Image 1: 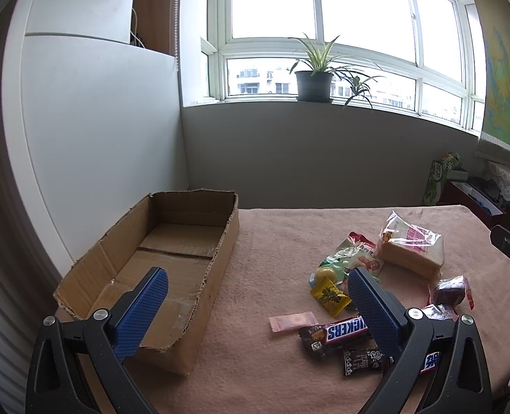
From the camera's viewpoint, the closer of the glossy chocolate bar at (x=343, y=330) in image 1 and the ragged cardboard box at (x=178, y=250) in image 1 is the glossy chocolate bar.
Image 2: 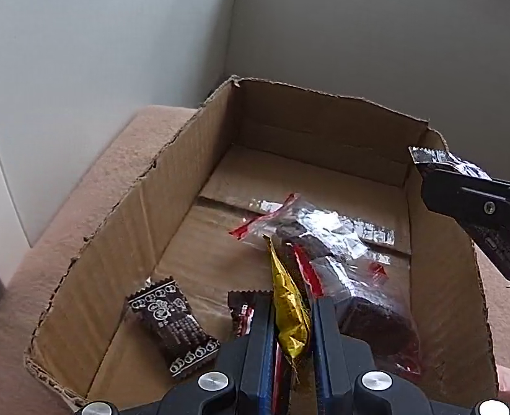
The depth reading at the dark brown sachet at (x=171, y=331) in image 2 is 16.9 centimetres.
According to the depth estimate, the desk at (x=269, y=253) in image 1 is 29.9 centimetres from the camera.
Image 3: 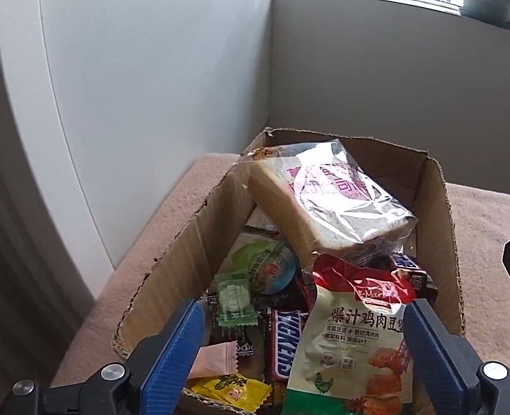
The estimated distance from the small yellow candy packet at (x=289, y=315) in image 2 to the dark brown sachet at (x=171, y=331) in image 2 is 8.2 centimetres.
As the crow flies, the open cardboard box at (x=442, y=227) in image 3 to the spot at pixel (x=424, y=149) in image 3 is 61.4 centimetres.
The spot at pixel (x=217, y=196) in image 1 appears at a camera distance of 33.3 centimetres.
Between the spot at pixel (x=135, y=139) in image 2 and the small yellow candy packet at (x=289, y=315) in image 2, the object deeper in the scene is the spot at pixel (x=135, y=139) in image 2.
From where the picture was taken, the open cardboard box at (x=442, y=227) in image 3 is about 21.5 centimetres away.
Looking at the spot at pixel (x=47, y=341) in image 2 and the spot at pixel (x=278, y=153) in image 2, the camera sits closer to the spot at pixel (x=47, y=341) in image 2.
